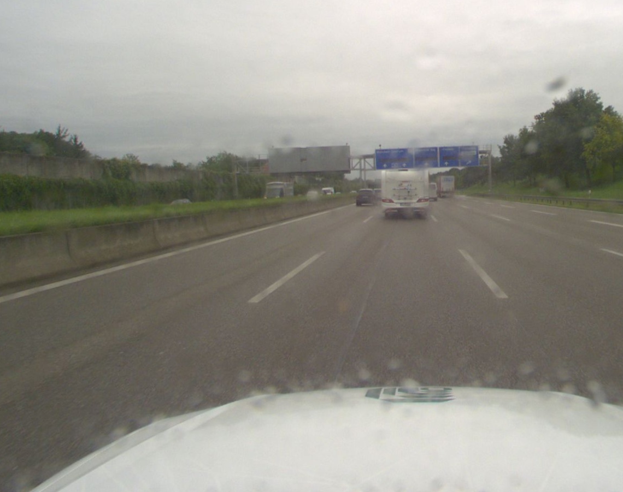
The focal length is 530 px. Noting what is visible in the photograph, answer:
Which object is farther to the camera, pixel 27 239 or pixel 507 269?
pixel 27 239

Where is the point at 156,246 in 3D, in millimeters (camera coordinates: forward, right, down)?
(14602, -3805, -68)

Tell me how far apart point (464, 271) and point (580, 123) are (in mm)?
62007

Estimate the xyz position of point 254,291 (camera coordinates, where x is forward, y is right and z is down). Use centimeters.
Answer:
(847, -78, 65)

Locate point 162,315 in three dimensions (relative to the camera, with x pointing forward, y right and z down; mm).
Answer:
(7086, -1751, 816)

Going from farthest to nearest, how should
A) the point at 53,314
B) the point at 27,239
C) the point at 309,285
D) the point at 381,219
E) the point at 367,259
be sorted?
the point at 381,219 → the point at 367,259 → the point at 27,239 → the point at 309,285 → the point at 53,314

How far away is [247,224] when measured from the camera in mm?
22284

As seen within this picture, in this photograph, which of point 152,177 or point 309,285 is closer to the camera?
point 309,285

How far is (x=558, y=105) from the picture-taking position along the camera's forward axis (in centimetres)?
6489

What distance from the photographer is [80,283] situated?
9.72 meters

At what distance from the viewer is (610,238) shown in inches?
572

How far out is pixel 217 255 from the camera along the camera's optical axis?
13.3 meters

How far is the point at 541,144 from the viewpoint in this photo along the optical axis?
68983mm

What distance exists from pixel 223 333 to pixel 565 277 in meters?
5.76

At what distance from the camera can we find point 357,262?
11406 mm

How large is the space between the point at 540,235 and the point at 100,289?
42.6 feet

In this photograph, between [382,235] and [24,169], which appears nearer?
[382,235]

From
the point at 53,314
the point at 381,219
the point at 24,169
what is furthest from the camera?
the point at 24,169

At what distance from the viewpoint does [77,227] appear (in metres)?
12.0

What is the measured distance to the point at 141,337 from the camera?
616 centimetres

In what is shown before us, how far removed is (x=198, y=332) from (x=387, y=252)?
24.5ft

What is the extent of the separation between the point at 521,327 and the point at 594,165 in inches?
2881

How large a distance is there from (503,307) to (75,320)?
5.18m
